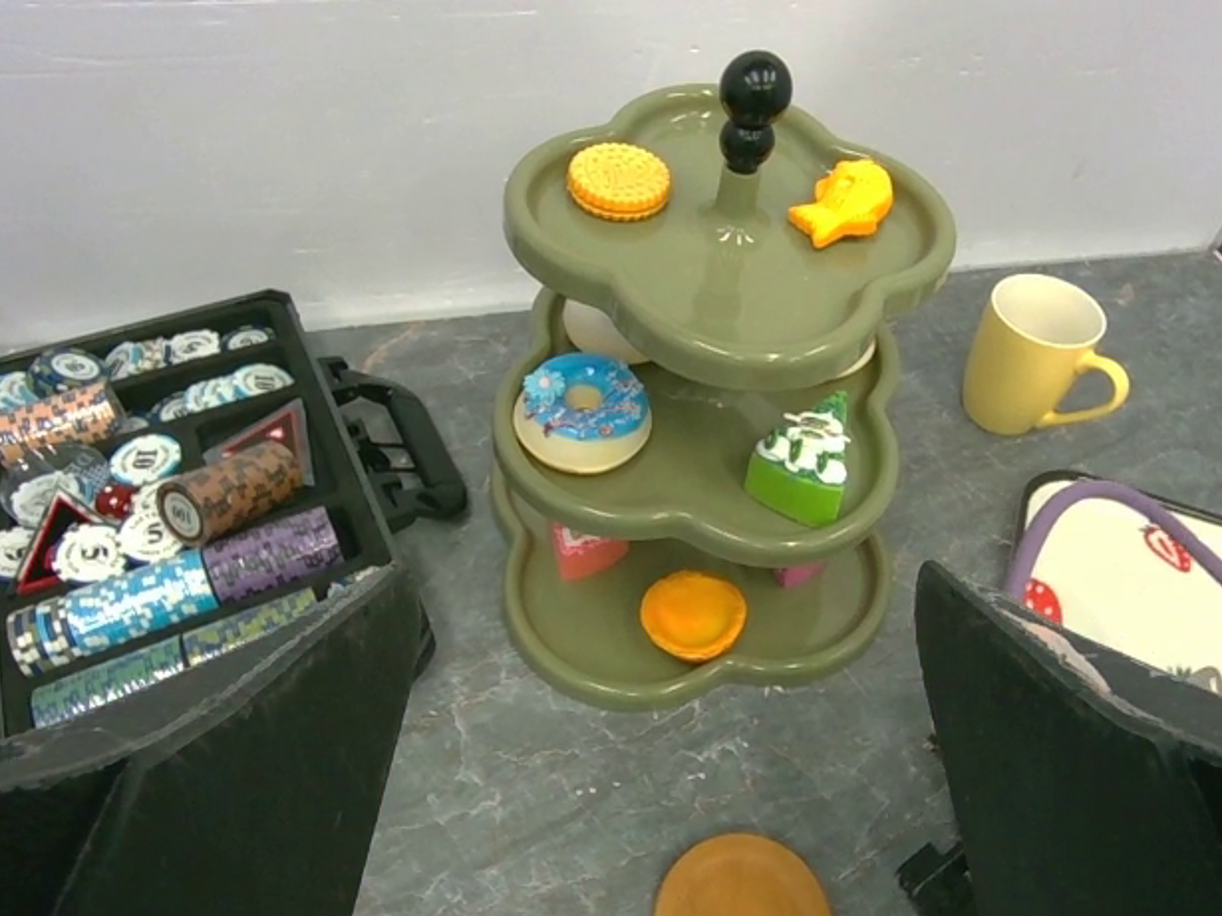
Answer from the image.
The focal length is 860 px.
Input: From this camera angle, which side of the yellow mug should you search to find the orange cookie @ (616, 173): right or left?
Output: left
Input: If the yellow mug were nudged slightly rightward in the image, would it get farther sideways from the orange cookie?
Output: yes
Input: If you swept your eyes down from the top edge of the picture, which of the yellow mug or the orange cookie would you come to first?
Output: the orange cookie
Input: If you crop this photo a little at a time from the bottom edge, which of the orange cookie or the yellow mug gets cut off first?
Output: the yellow mug
Input: If both were moved onto an empty tray, which would take up more of its surface, the olive three-tier stand @ (752, 312) or the yellow mug?
Output: the olive three-tier stand
Input: In a smallest-to-largest lineup, would putting the yellow mug before the olive three-tier stand @ (752, 312) be a mistake?
Output: no
